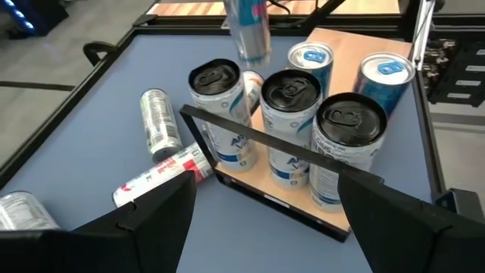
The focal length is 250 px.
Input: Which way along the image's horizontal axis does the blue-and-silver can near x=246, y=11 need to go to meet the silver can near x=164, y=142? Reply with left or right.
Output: Left
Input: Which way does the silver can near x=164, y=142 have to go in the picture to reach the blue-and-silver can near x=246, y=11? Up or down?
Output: Up
